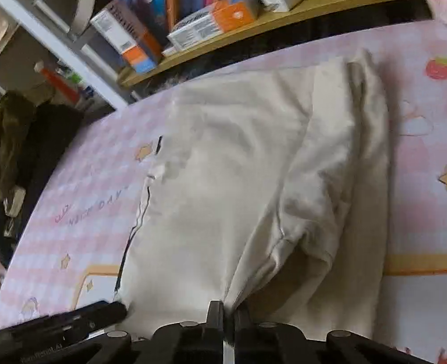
The distance separating the spot at column 441, row 58 and the garment at column 236, row 165 is roughly 245 millimetres.
The spot at column 332, row 320 sits 177 millimetres from the camera.
In the real scene, the spot at column 378, row 120 and the spot at column 374, row 208 are separated by 84 millimetres, point to point.
Of the spot at column 374, row 208 and the garment at column 236, row 165, the shallower in depth is the spot at column 374, row 208.
The spot at column 145, row 165 lies at roughly 453 millimetres from the camera.
The spot at column 106, row 151 is farther from the camera than the spot at column 378, row 120 by 305 millimetres.
The straight-line distance between the spot at column 265, row 334 and the spot at column 106, row 151 is 533 millimetres.
The depth of the spot at column 441, row 58 is 276 millimetres.
